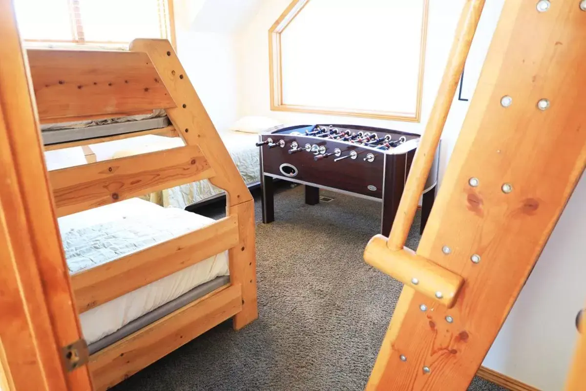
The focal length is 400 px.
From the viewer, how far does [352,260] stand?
277 cm

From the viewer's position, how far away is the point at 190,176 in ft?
5.54

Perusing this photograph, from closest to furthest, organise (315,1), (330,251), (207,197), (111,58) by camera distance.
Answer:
1. (111,58)
2. (330,251)
3. (207,197)
4. (315,1)

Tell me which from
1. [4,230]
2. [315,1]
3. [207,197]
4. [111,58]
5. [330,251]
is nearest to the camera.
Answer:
[4,230]

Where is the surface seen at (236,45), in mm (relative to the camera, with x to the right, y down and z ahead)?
(-667, -1770, 4762)

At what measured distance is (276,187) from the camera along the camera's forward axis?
4.41 m

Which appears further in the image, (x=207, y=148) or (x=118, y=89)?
(x=207, y=148)

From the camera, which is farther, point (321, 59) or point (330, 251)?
point (321, 59)

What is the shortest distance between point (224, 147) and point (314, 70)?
2.77 m

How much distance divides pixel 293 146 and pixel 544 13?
99.1 inches

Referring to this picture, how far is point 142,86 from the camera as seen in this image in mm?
1444

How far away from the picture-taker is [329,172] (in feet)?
9.53

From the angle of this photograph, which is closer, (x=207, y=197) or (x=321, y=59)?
(x=207, y=197)

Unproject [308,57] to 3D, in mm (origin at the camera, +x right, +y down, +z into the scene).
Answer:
(165, -1477, 4309)

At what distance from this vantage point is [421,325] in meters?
0.82

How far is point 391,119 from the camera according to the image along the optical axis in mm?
3713

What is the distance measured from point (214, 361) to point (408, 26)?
10.2 ft

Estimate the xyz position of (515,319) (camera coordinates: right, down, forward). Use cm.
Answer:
(85, 47, 154)

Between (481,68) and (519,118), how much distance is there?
0.34 feet

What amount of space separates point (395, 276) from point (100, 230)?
5.33 feet

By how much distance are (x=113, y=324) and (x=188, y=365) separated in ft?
1.43

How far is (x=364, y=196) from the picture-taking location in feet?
9.17

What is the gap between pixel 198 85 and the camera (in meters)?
4.47
